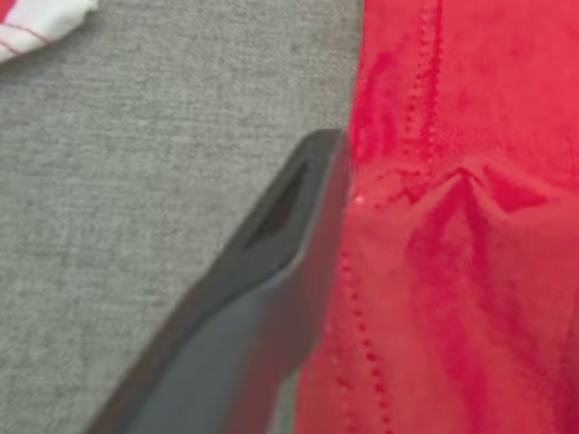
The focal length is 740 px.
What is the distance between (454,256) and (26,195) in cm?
7.9

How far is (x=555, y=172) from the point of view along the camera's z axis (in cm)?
14.4

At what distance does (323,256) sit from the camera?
0.310 feet

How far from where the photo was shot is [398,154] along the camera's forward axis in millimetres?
145

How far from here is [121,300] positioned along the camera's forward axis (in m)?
0.140

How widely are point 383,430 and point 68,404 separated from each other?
0.052 metres

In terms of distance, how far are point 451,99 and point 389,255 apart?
38mm

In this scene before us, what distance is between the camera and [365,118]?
0.147m

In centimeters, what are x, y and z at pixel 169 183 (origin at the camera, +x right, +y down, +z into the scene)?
(-2.2, -0.7, 14.7)

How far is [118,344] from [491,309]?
0.212ft

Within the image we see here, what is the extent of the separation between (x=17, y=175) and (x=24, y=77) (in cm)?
2.1

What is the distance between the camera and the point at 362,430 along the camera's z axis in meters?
0.127

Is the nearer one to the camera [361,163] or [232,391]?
[232,391]

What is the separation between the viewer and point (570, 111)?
0.149 metres

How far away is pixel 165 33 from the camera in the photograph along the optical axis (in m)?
0.158

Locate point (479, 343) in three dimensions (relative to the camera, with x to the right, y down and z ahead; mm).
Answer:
(34, 23, 131)

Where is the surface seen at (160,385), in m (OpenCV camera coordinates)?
(-0.011, 0.015, 0.074)

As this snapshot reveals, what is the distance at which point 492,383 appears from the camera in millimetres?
129

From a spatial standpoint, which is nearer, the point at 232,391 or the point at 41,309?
the point at 232,391
